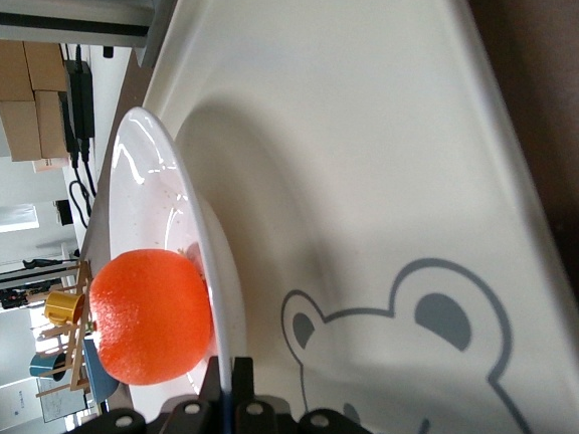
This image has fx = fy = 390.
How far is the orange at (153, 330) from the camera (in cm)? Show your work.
True size ~ 6.6 cm
Opposite edges: (139, 250), (163, 381)
Apparent size = sqrt((163 - 139)**2 + (381 - 250)**2) = 133 px
Depth = focal length * true size / apparent size = 390 * 6.6 / 133 = 19.4 cm
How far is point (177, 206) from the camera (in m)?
0.230
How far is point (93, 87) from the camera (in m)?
0.555
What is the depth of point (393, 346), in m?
0.123
